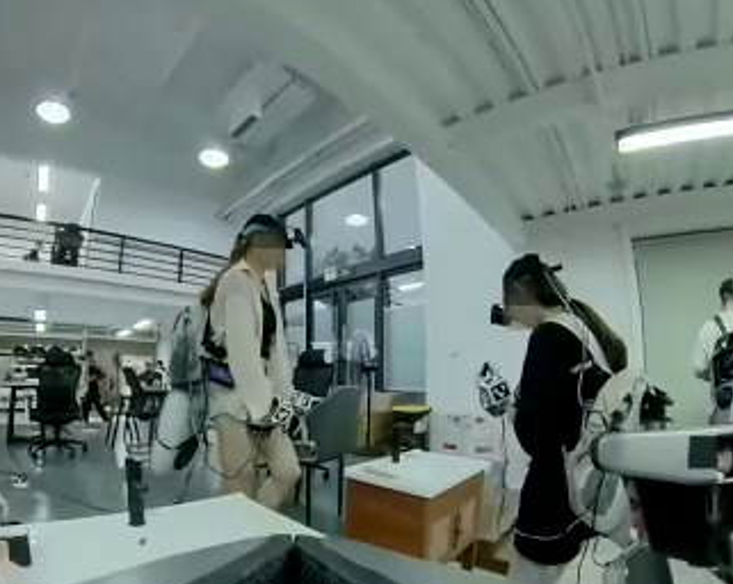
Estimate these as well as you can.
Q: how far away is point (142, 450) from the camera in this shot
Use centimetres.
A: 286.5 cm
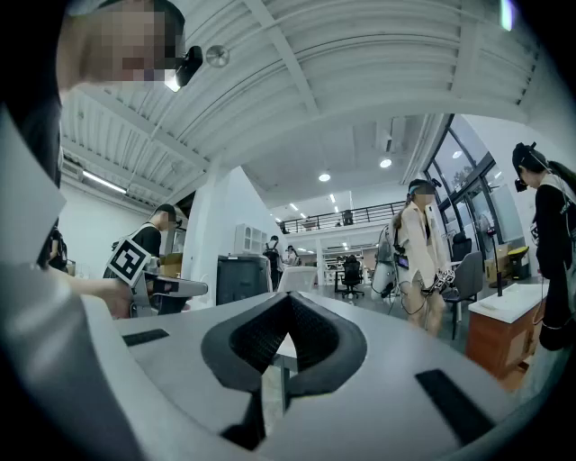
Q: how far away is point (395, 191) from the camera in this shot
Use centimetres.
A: 534.5 cm
